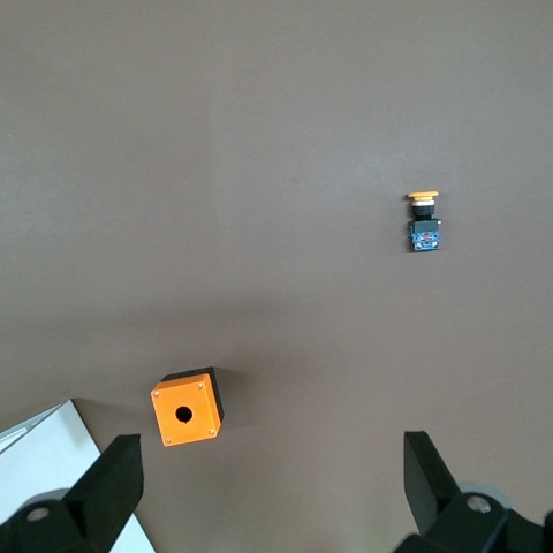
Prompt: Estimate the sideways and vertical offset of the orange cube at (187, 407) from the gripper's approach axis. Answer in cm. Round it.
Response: left by 13 centimetres / down by 15 centimetres

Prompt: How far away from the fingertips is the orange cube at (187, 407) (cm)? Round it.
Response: approx. 44 centimetres

